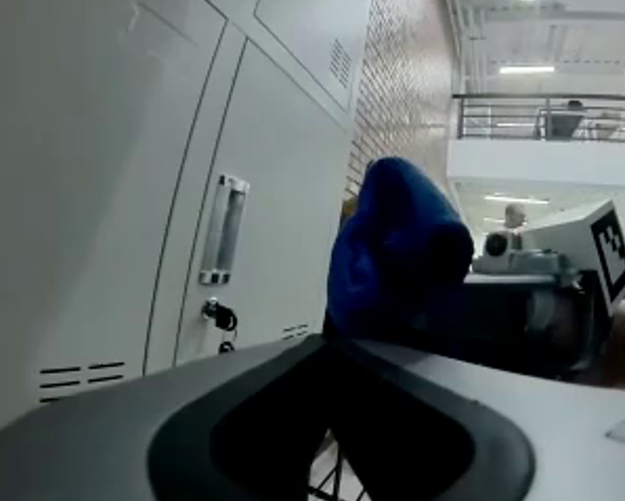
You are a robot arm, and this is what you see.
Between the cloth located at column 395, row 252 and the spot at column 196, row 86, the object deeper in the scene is the spot at column 196, row 86.
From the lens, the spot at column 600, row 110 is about 126.3 inches away.
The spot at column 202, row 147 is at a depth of 10.4 inches.
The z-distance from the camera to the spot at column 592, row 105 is 129.4 inches.
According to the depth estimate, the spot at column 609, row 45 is 113.7 inches from the camera.
